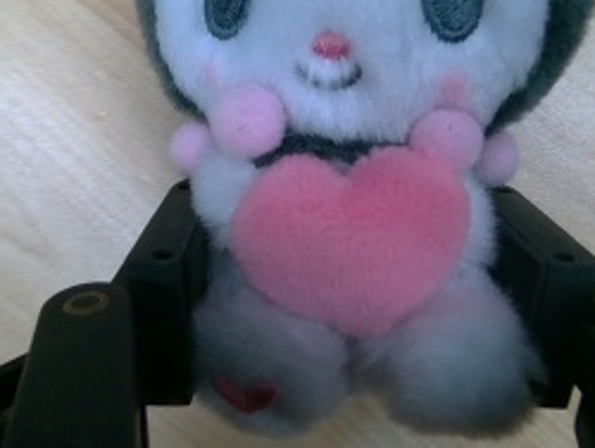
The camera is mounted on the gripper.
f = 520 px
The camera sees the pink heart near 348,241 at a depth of six centimetres.
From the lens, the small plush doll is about six centimetres away.
